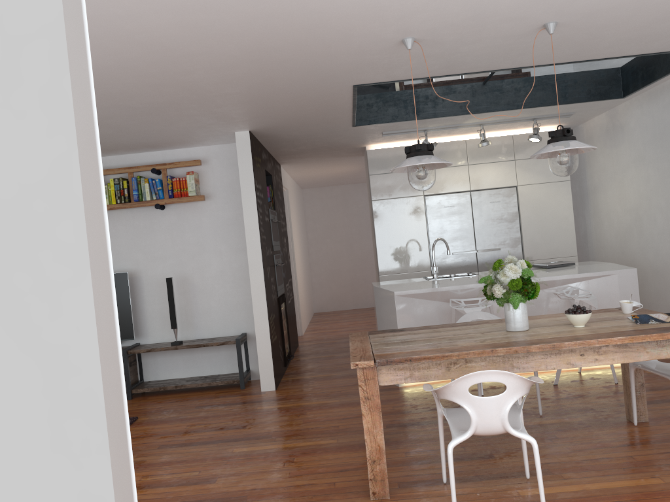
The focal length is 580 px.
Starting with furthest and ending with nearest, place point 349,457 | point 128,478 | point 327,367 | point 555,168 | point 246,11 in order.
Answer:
point 327,367
point 349,457
point 555,168
point 246,11
point 128,478

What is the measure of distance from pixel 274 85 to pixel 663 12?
2.46 m

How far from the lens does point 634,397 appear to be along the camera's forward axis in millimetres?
3675

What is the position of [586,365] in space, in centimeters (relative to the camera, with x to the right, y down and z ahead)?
(130, 59, 299)

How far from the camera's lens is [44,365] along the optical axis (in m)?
1.12

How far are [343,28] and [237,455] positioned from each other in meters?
2.77

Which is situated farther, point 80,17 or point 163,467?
point 163,467

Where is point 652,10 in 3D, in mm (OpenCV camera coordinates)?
(1832, -1390, 3353)

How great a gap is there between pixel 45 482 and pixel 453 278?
15.6 ft

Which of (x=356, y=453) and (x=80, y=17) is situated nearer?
(x=80, y=17)

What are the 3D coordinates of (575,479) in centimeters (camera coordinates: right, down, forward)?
(125, 119, 302)

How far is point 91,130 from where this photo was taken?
3.89 ft

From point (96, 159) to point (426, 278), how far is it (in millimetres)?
4891

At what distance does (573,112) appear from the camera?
20.6 ft

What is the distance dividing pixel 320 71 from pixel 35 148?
2989 mm

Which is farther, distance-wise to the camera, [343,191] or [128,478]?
[343,191]

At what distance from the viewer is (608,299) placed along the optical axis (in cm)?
509

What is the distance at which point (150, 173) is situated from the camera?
612 centimetres

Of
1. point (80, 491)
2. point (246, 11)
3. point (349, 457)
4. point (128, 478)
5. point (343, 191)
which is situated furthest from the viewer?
point (343, 191)

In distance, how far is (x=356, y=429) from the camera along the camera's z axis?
4.18 m

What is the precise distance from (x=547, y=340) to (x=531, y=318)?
30.4 inches

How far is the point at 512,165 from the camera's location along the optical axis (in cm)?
699

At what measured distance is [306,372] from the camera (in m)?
6.25
